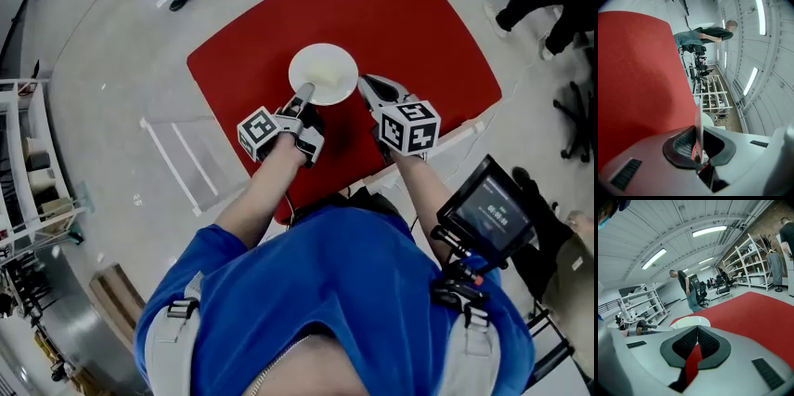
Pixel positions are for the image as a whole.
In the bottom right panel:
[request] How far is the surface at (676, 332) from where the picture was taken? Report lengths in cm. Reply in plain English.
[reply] The camera sees the surface at (676, 332) at a depth of 7.9 cm.
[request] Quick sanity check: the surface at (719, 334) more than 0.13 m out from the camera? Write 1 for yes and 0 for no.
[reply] 0
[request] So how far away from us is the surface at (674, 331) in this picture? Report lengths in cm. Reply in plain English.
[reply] The distance from the camera to the surface at (674, 331) is 8.0 cm.
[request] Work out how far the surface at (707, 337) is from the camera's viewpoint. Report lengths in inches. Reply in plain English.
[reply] From where the picture was taken, the surface at (707, 337) is about 2.9 in away.
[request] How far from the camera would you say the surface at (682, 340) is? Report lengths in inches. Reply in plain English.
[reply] From the lens, the surface at (682, 340) is about 2.6 in away.
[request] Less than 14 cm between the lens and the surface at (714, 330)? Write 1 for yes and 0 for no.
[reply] 1
